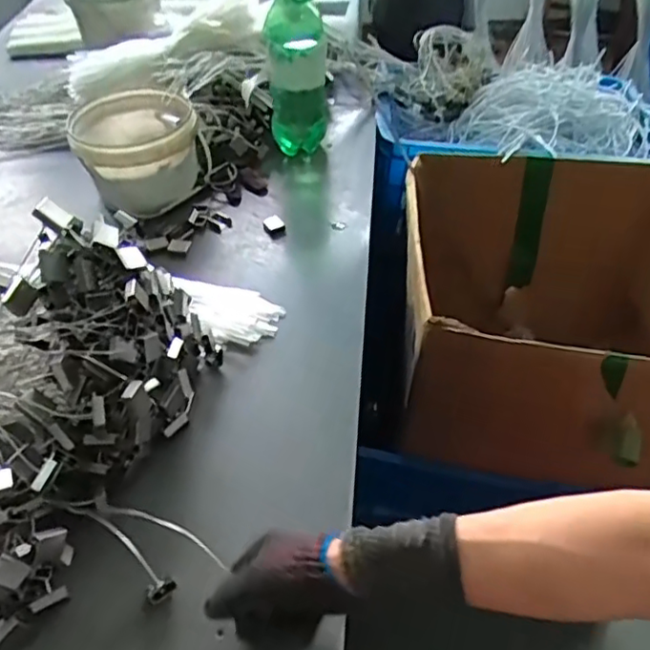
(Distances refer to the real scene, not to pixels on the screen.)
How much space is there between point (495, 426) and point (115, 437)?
1.909 ft

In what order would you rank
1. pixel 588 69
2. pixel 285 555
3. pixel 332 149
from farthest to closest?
pixel 588 69 → pixel 332 149 → pixel 285 555

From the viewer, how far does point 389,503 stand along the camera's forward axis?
1192mm

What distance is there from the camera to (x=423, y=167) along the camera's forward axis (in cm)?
126.4

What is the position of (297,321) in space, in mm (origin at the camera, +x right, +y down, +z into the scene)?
(-41, -6, 938)

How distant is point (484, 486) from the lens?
111.7 centimetres

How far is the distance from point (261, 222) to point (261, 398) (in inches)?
15.94

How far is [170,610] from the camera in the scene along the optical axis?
23.72 inches

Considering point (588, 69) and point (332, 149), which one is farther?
point (588, 69)

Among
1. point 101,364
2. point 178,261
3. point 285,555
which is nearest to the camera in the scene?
point 285,555

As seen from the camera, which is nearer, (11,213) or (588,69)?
(11,213)

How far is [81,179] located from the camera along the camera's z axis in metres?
1.32

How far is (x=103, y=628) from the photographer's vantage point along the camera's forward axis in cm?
59.6

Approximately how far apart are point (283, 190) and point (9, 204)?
53.0cm

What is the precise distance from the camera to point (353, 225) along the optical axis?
110.7 centimetres

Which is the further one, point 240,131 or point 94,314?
point 240,131

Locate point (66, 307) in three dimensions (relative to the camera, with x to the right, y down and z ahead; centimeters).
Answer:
(-27.8, -1.8, 68.2)

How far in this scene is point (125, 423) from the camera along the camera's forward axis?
26.36 inches

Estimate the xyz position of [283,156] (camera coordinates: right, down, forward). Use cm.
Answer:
(-8.5, -34.9, 131.5)

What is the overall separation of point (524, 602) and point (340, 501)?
1.085ft

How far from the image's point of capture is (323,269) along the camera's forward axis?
3.443ft

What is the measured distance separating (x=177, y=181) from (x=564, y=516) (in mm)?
917

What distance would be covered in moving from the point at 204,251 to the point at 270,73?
40.6cm
